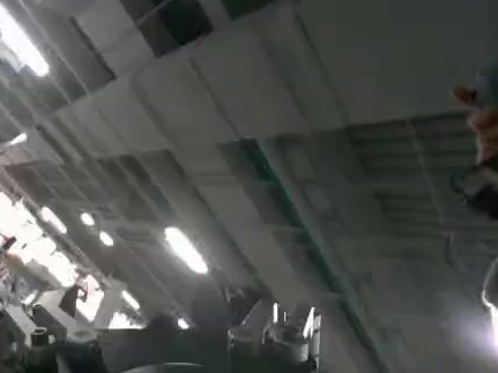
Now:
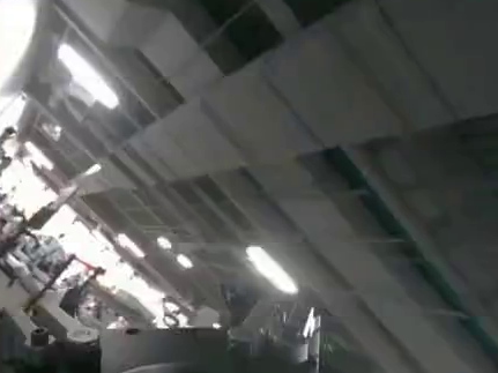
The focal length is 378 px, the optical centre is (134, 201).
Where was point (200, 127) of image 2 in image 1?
[129, 106]
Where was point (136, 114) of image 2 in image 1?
[67, 86]
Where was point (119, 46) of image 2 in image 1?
[53, 11]
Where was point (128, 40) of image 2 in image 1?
[63, 7]
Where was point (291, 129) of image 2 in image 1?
[213, 118]
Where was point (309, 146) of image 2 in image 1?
[227, 135]
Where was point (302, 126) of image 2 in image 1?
[222, 115]
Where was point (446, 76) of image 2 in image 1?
[344, 84]
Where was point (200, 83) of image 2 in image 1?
[132, 62]
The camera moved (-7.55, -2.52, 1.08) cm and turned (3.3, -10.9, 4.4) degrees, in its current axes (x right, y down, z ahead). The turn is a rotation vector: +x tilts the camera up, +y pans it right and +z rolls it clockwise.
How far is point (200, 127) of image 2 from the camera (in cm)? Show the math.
Match in image 1: (129, 106)
Lens distortion: small
Without the rotation = (129, 106) rotated by (-3.3, 10.9, -4.4) degrees = (195, 126)
Disparity in x = 195 − 200 = -5 px, too small to triangulate
Depth by eye ≈ 498.3 cm
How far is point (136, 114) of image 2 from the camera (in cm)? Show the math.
Match in image 1: (67, 86)
Lens distortion: small
Without the rotation = (67, 86) rotated by (-3.3, 10.9, -4.4) degrees = (133, 114)
Disparity in x = 133 − 136 = -3 px, too small to triangulate
Depth by eye ≈ 659.7 cm
